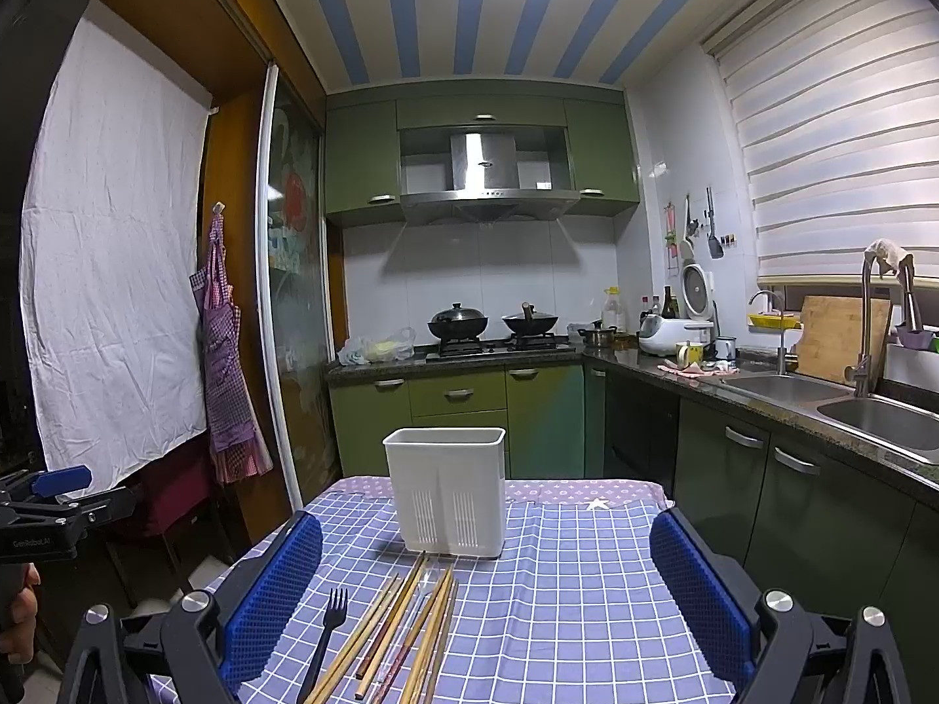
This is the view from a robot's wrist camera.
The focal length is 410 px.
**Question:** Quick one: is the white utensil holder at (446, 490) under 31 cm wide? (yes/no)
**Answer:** yes

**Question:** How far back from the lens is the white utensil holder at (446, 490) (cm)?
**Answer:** 48.3 cm

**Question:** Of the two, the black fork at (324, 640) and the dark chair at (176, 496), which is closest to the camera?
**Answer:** the black fork

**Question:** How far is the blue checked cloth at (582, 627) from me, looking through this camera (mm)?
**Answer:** 355 mm

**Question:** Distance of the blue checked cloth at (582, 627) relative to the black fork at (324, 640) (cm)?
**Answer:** 26.8 cm

